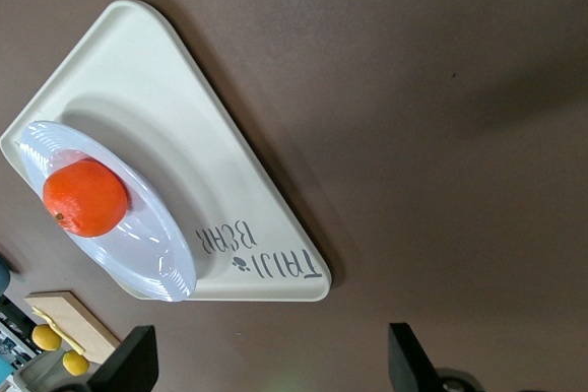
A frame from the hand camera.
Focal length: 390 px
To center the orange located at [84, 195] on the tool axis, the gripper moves 183 millimeters left and 29 millimeters up.
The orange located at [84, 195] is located 272 millimeters from the end effector's fingertips.
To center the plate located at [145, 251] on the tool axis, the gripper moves 161 millimeters left and 46 millimeters down.
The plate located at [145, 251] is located 325 millimeters from the end effector's fingertips.
